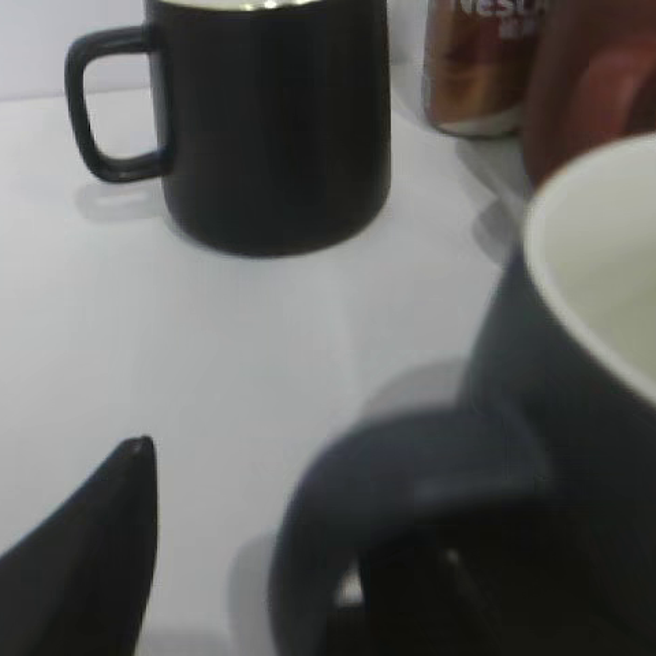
If a portrait-mode effect kept the foreground crisp and blurred the background, which of the brown mug located at (602,88) or the bottle located at (480,47) would end up blurrier?

The bottle

Hand placement for shoving the brown mug located at (602,88) toward the gripper: right or left side of it, from the camera's view?

Right

In a selfie-style mirrored version of this photo, is the brown mug located at (602,88) on the right side?

No

From the camera's view, to which side is the gripper displaced from the bottle located at (480,47), left or right?

Left

